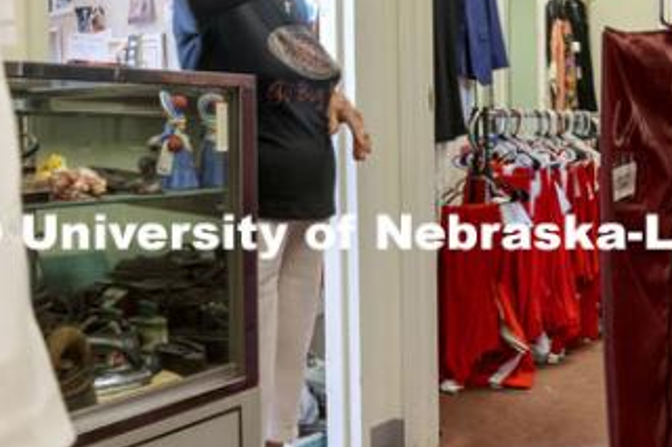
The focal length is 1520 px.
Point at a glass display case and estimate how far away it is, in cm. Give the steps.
Pixel: (137, 236)
Edge pixels: (120, 68), (158, 416)
Span in pixels = √((158 - 120)² + (416 - 68)²) = 350 px
True span ≈ 58.8 cm
Depth = focal length · true span / span in pixels = 1520 · 58.8 / 350 = 255.4 cm
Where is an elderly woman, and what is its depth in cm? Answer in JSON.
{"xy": [286, 112], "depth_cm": 287.0}
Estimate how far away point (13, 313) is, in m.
1.546
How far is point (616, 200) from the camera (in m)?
2.490
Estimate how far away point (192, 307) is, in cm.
263.9
